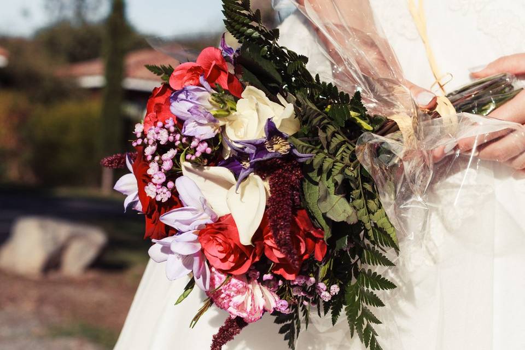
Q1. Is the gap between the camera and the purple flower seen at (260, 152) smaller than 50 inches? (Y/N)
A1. Y

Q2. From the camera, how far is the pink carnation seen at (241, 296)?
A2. Approx. 24.9 inches

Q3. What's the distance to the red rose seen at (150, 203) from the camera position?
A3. Approx. 25.7 inches

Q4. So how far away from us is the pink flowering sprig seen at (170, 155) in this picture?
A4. Approx. 25.0 inches

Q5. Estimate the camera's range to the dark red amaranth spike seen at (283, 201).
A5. Approx. 23.2 inches

